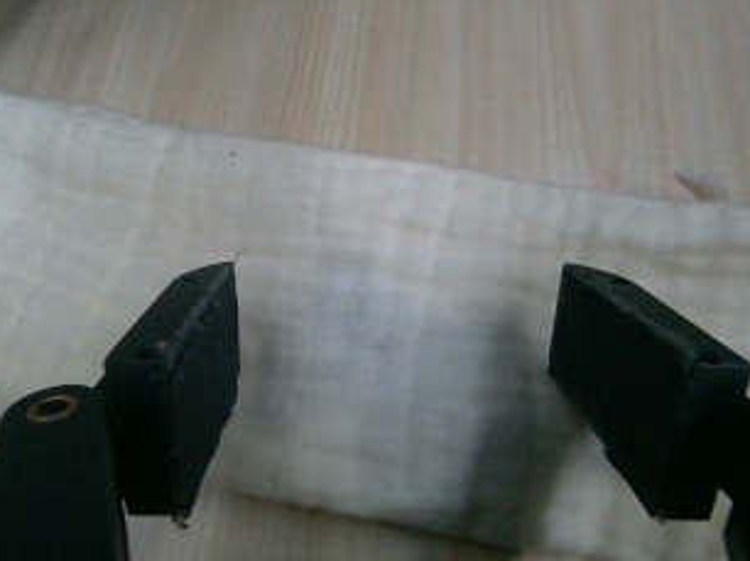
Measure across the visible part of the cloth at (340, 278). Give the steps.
Actual size ≈ 8.5 cm
Endpoints: (304, 502), (361, 154)
Size in the image = √((361 - 304)² + (502 - 154)²) = 353 px
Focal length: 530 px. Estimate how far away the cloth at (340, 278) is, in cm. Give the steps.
Depth = focal length × actual size / size in the image = 530 × 8.5 / 353 = 12.8 cm
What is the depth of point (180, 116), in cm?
14.5
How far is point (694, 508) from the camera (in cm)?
7.0
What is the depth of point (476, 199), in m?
0.137
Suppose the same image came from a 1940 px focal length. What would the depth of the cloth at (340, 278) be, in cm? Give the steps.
Depth = focal length × actual size / size in the image = 1940 × 8.5 / 353 = 46.7 cm
